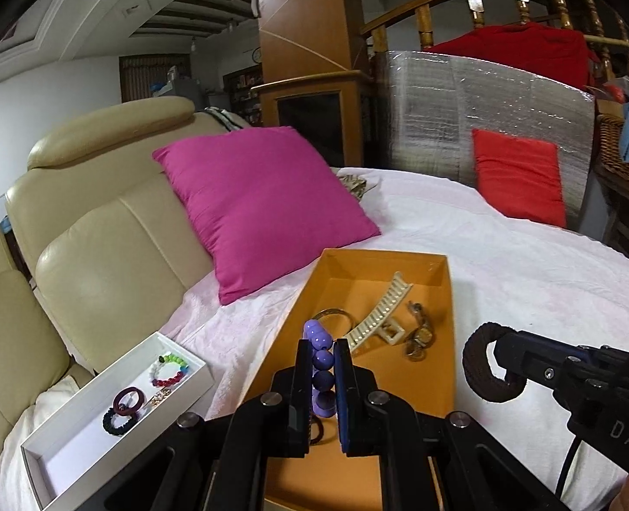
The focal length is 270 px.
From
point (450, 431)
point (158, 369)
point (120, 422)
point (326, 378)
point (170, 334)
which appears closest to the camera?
point (450, 431)

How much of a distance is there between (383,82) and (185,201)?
958 millimetres

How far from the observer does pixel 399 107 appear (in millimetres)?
975

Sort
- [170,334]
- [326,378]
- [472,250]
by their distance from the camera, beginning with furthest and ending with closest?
[472,250] > [170,334] > [326,378]

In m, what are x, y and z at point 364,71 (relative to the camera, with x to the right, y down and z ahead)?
(0.196, -0.747, 0.878)

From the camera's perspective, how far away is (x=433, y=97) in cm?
88.5

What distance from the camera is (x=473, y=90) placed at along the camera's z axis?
78.6 centimetres

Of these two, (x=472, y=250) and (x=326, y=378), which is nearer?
(x=326, y=378)

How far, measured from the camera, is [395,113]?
995 mm

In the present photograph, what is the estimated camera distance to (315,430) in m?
0.236

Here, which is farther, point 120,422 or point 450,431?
point 120,422

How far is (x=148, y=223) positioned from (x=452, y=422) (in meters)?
0.522

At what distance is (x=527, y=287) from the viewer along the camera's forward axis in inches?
14.52

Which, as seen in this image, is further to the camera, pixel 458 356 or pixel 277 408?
pixel 458 356

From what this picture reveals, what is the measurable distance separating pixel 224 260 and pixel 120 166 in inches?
14.37

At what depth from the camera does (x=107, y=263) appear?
36.0 centimetres

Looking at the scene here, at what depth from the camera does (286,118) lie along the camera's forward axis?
0.990m

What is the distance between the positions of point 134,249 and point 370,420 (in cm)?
47.5

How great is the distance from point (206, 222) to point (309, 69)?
0.791m

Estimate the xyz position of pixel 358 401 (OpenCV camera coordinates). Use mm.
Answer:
(14, 46, 74)

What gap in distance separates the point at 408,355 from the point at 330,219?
318mm

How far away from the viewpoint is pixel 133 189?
45.6 centimetres

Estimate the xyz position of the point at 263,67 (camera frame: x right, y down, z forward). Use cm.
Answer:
(-21.1, -78.8, 89.3)
